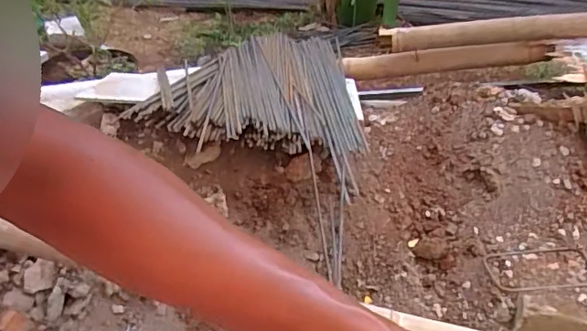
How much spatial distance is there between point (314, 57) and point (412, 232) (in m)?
0.75

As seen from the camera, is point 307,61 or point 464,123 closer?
point 464,123

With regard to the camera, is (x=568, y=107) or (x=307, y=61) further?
(x=307, y=61)

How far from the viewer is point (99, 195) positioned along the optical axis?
32.0cm

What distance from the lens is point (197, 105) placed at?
4.209ft

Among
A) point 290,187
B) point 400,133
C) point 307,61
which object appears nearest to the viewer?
point 290,187

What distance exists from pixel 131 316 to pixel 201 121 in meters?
0.47

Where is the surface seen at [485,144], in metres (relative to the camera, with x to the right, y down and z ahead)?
(0.529, -0.057, 1.419)

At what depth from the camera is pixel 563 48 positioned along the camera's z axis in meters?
1.56

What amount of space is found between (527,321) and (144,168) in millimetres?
1056

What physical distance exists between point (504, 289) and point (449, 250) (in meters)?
0.16

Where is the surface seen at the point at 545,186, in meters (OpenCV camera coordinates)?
(0.660, 0.054, 1.348)

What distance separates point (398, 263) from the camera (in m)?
1.29

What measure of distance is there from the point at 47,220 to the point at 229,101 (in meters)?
1.05

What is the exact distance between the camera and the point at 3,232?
105.1 cm

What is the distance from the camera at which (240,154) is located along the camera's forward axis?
126.4 centimetres

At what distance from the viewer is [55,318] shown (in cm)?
117.5

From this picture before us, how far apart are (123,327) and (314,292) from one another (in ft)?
3.09

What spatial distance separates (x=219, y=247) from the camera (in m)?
0.34

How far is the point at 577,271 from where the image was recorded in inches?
48.06

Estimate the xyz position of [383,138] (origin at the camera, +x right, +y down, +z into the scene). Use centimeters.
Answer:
(26.7, -8.0, 152.4)

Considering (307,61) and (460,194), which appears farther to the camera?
(307,61)

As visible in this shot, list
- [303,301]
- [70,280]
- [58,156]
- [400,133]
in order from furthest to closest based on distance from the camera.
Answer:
[400,133] > [70,280] > [303,301] > [58,156]
